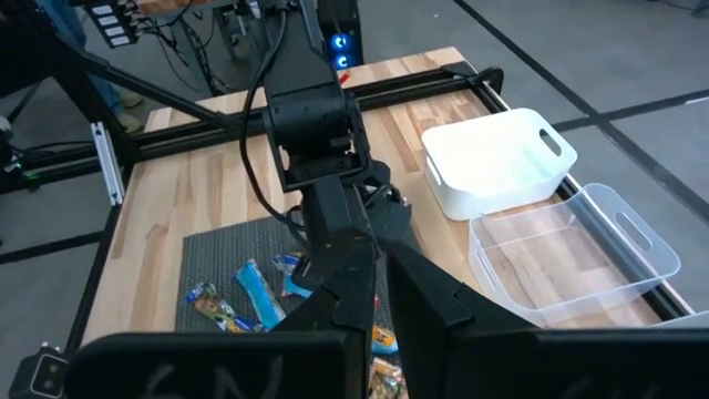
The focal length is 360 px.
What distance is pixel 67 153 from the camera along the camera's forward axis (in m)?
0.74

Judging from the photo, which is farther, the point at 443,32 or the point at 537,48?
the point at 443,32

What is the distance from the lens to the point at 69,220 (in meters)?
1.83

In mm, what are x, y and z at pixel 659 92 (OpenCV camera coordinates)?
(1753, -593, 2029)

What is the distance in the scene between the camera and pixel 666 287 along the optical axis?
1.390 feet

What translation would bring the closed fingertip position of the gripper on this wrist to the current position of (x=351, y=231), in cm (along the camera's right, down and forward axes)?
(-1.1, 0.8, 17.0)

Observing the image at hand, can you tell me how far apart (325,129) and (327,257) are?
0.10 m

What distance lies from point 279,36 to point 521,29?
2.96 meters

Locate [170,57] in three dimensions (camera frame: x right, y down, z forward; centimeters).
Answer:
(-89.8, -68.9, 176.4)

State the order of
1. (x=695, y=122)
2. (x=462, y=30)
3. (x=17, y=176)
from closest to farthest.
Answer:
(x=17, y=176) < (x=695, y=122) < (x=462, y=30)

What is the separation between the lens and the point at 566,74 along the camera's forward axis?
7.367ft

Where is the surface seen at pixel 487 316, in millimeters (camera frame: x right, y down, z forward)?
(24, 21, 63)

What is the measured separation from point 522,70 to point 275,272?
237.1 centimetres

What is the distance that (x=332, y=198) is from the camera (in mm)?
292

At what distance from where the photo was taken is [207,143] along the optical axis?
0.74m

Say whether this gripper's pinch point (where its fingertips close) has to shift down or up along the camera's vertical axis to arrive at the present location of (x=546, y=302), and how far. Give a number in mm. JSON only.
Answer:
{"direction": "down", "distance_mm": 114}

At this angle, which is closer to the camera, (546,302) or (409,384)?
(409,384)

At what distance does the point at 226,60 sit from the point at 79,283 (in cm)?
180.5

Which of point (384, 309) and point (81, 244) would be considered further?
point (81, 244)

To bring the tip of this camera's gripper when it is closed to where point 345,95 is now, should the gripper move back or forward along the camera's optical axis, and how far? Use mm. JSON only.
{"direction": "forward", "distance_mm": 189}

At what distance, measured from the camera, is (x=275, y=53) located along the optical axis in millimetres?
298

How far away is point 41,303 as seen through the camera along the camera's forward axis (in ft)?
4.95

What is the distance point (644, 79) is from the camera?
83.55 inches

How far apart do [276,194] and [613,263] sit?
0.51 meters

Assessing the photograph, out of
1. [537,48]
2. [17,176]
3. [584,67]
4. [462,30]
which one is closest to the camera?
[17,176]

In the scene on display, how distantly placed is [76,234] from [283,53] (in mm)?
1973

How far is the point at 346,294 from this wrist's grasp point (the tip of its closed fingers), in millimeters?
40
